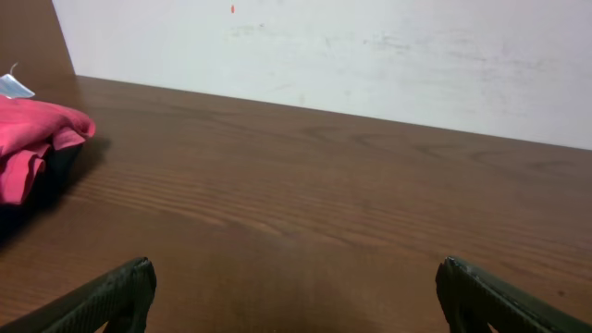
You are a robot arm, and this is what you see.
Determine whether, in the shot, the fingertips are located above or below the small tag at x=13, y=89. Below.
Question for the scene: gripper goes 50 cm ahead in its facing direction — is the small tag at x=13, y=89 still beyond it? No.
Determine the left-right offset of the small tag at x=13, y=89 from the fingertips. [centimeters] left: 33.1
